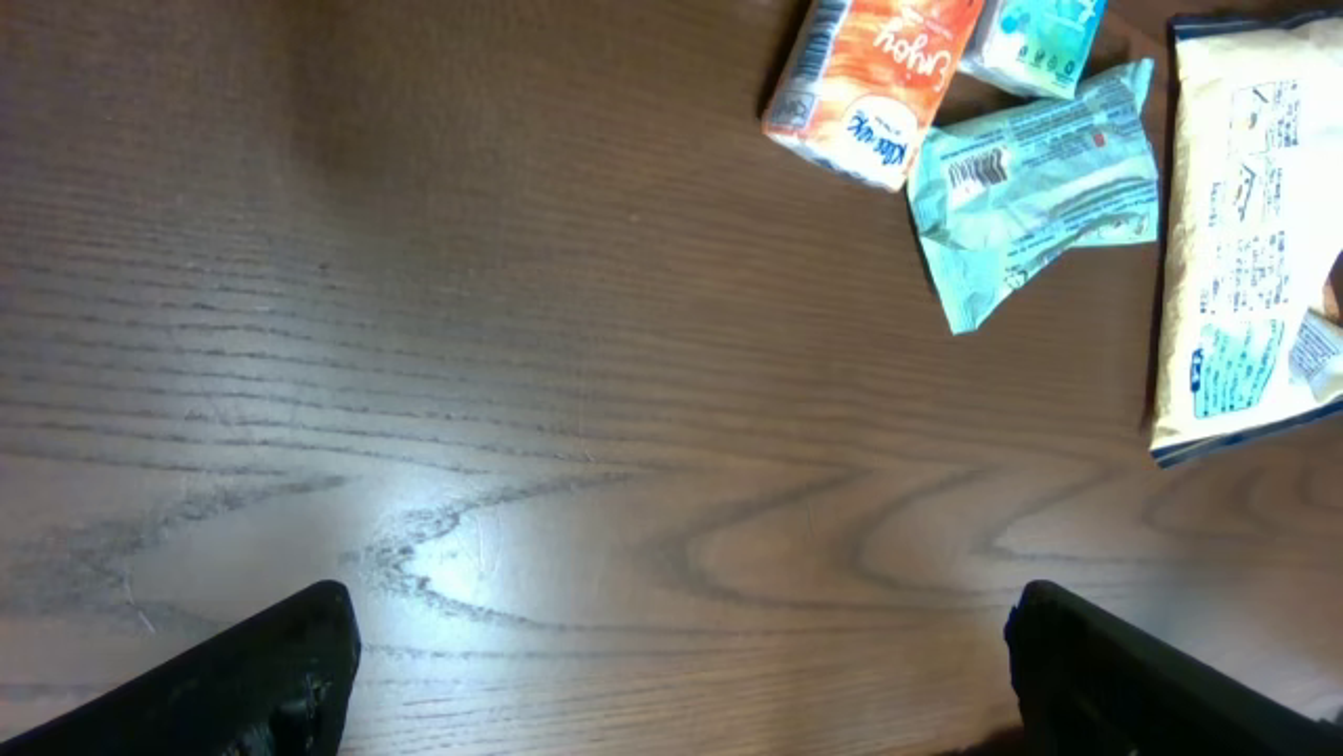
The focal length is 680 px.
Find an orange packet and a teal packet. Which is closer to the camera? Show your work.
Orange packet: at (873, 59), depth ≈ 21.9 cm
Teal packet: at (1033, 181), depth ≈ 26.4 cm
Comparison: 21.9 < 26.4
Answer: orange packet
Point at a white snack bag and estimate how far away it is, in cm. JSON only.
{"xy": [1255, 208], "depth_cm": 34.5}
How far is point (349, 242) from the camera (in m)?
0.206
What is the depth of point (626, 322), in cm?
25.0
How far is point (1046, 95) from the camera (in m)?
0.268
